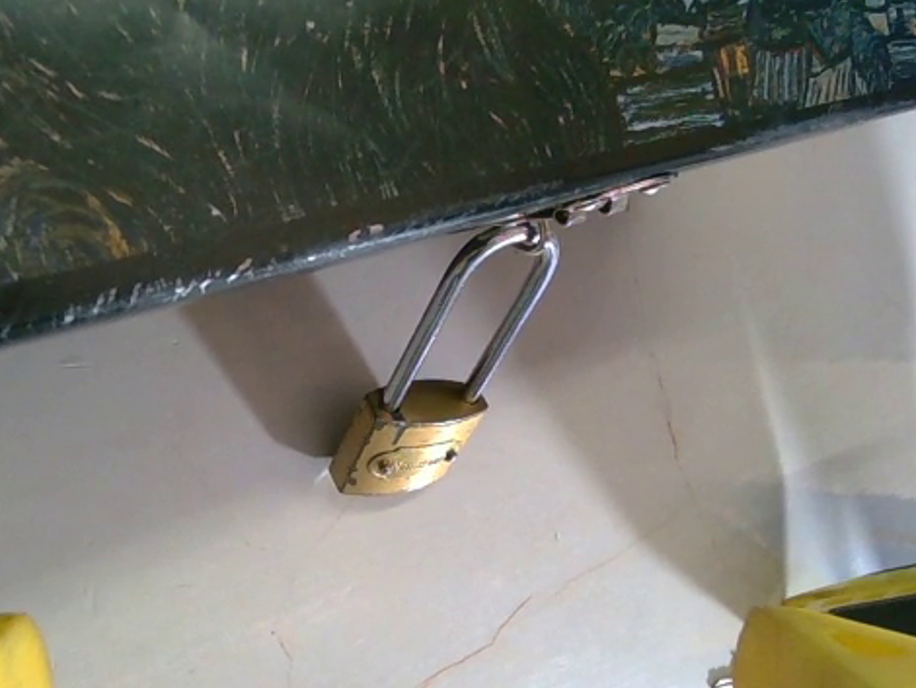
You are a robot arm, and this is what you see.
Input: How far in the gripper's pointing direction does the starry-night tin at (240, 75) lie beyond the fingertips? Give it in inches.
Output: Approximately 0.4 in.
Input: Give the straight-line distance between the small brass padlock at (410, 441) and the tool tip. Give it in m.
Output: Roughly 0.072 m.
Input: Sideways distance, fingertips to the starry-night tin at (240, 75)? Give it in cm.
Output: Looks like 1.5 cm to the left.
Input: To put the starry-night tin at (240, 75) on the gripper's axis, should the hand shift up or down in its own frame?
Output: Move up.
